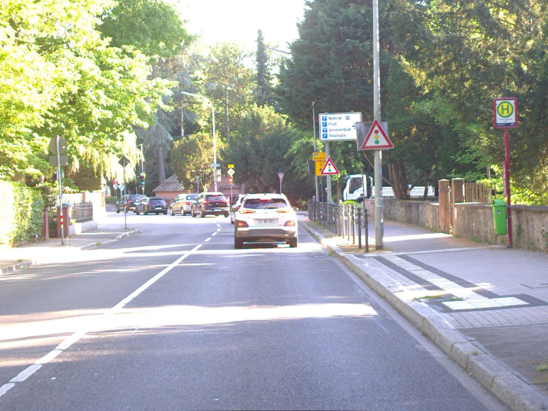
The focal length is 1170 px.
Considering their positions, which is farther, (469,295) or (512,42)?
(512,42)

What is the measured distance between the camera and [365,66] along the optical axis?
186ft

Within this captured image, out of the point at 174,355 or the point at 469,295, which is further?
the point at 469,295

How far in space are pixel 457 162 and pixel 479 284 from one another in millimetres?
31981

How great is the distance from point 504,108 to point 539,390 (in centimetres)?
2108

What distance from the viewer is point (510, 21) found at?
103 ft

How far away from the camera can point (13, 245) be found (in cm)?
3525

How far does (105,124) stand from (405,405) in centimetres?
4172

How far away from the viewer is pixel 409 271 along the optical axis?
68.0 feet

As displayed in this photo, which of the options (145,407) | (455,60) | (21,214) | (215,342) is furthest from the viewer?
(21,214)

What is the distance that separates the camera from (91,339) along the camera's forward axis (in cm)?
1281

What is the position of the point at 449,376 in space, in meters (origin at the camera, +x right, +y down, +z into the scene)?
(1.51, 1.46, 10.12)

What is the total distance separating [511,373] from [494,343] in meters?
1.77

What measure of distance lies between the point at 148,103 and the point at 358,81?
13655 mm

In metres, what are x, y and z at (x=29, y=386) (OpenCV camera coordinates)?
(-2.01, 1.48, 9.64)

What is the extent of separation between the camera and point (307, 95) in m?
56.7

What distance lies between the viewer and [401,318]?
1517cm

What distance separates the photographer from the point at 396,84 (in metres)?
55.2

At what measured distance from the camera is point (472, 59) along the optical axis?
28947mm

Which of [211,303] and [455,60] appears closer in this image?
[211,303]

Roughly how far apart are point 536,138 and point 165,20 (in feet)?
90.0

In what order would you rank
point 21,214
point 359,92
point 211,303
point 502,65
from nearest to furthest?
point 211,303, point 502,65, point 21,214, point 359,92

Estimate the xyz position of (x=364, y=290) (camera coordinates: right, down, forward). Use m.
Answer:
(1.51, 1.41, 19.59)
